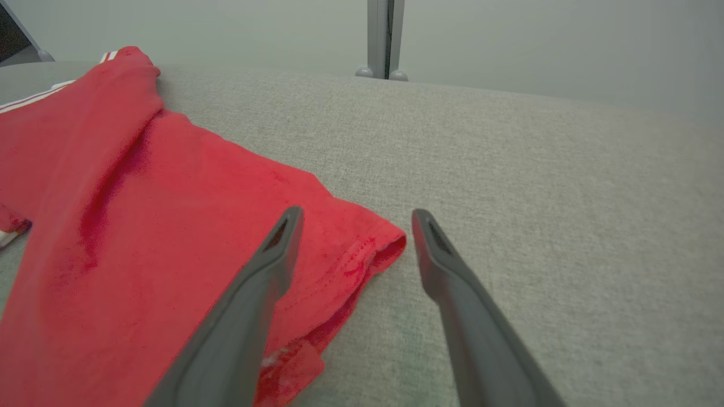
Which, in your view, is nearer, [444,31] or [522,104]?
[522,104]

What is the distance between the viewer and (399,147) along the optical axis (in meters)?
0.200

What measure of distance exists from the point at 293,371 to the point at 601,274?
0.154 meters

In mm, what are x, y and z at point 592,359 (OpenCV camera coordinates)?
(98, 67, 111)

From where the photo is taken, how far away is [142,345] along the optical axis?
108 millimetres

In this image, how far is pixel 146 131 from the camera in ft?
0.609

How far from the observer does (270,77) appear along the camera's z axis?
0.295m

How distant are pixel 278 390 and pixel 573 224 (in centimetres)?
17.3

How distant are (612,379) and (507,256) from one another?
63 millimetres

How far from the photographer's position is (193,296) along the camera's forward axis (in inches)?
4.74

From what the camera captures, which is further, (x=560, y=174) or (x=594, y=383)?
(x=560, y=174)

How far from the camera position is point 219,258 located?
0.433 feet

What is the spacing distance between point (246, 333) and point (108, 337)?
0.095 metres

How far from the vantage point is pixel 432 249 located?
3.33 inches

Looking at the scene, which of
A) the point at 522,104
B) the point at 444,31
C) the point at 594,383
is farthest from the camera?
the point at 444,31

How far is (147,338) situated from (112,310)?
0.024 metres

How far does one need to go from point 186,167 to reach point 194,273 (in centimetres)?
7.5

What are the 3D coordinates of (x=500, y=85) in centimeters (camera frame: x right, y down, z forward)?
(26.6, -21.7, 51.3)

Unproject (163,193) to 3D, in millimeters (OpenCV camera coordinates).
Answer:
(-112, -4, 157)

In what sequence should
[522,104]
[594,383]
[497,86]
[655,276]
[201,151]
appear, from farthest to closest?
[497,86] > [522,104] > [201,151] > [655,276] > [594,383]

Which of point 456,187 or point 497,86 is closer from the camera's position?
point 456,187

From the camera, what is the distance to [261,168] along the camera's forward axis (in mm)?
172

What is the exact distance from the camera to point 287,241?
87 millimetres
